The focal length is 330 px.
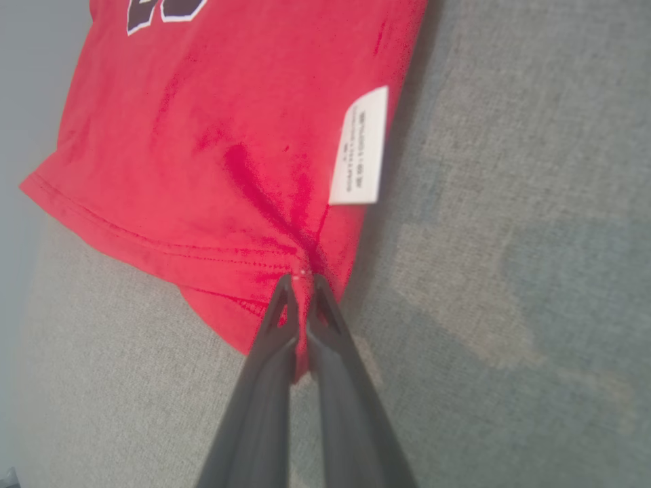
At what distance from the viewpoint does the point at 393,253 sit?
4.98 inches

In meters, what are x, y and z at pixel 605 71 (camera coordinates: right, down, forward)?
(0.090, -0.055, 0.108)

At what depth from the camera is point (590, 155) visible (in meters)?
0.11

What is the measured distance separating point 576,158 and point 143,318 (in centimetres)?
21.6

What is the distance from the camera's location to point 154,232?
0.573 ft

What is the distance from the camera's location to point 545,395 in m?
0.11

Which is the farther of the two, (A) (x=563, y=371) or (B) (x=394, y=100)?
(B) (x=394, y=100)

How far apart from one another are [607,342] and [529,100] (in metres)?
0.08

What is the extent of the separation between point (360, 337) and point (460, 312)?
0.124 feet

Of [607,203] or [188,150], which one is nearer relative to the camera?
[607,203]

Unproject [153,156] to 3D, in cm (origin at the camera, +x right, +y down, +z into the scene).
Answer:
(-9.8, -5.0, 18.5)

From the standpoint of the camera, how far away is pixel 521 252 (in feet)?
0.37

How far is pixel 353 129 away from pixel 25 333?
36.7 centimetres

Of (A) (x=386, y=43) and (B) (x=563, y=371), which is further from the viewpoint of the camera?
(A) (x=386, y=43)

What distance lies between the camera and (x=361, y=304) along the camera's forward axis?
12.9 centimetres

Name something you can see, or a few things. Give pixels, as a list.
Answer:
- white label (359,146)

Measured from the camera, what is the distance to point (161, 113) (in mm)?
186

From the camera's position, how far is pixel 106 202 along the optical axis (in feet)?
0.66
